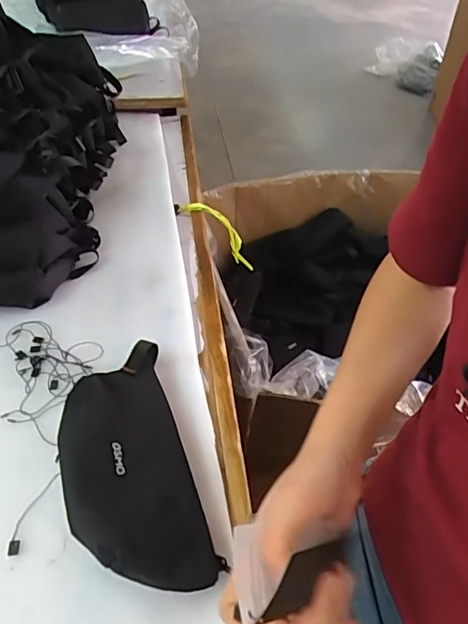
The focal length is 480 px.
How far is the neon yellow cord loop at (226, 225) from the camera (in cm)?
72.5
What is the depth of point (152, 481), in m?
0.360
